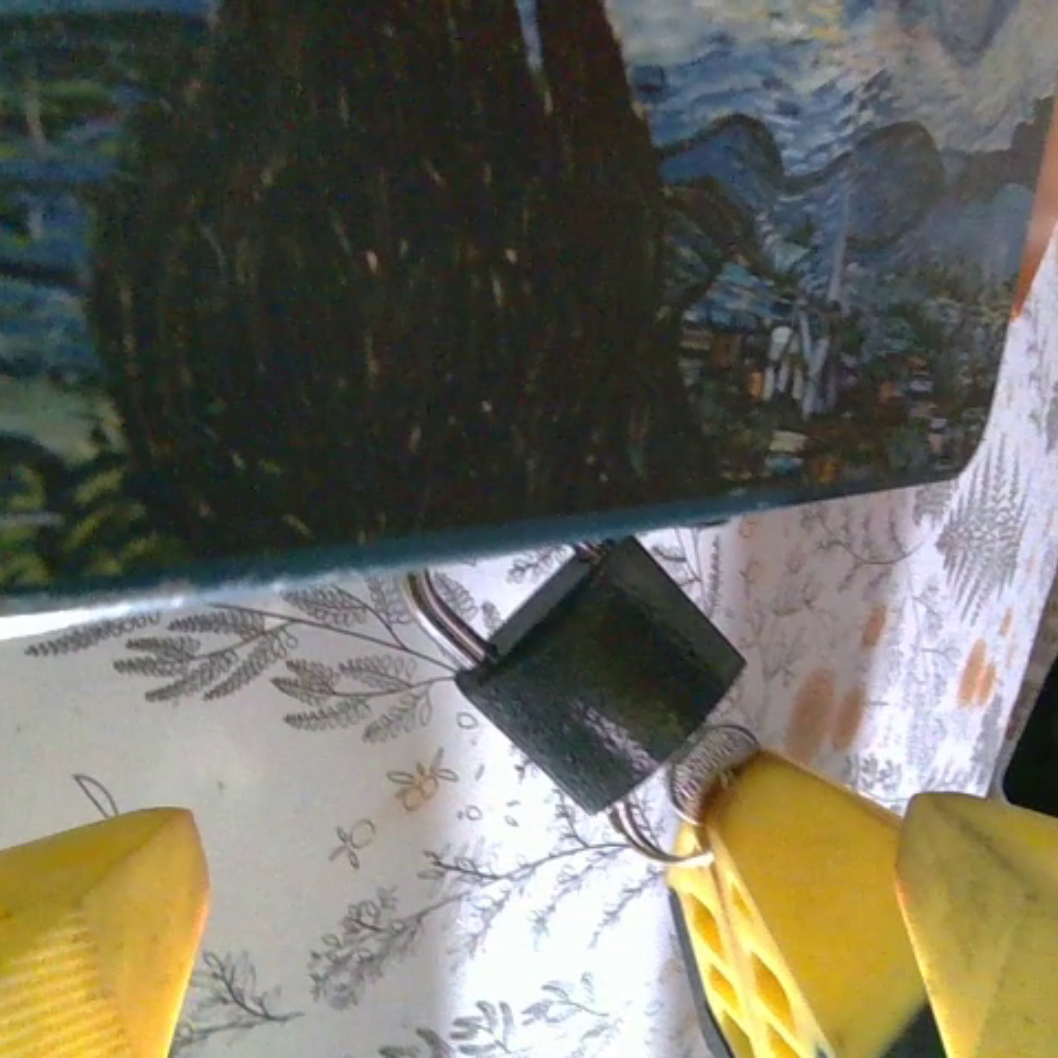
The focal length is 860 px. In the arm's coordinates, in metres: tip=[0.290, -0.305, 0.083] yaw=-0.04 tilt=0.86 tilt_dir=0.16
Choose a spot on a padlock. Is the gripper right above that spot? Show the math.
Padlock: at (605, 673)
Where the gripper would land: (228, 667)
Error right in the picture ≈ 0.019 m
Error up in the picture ≈ 0.011 m
Picture right, in the arm's axes = (cos(yaw), sin(yaw)) = (cos(-0.04), sin(-0.04)) = (0.999, -0.040)
Picture up, in the arm's axes = (-sin(yaw), cos(yaw)) = (0.040, 0.999)
Move = error right · picture right + error up · picture up = 0.019 · (0.999, -0.040) + 0.011 · (0.040, 0.999) = (0.019, 0.010) m
Target = tip + move = (0.290, -0.305) + (0.019, 0.010) = (0.309, -0.295) m
Distance to move = √(0.019² + 0.010²) = 0.021 m
Lined up (within 0.02 m)? 0.021 ≥ 0.02, so no
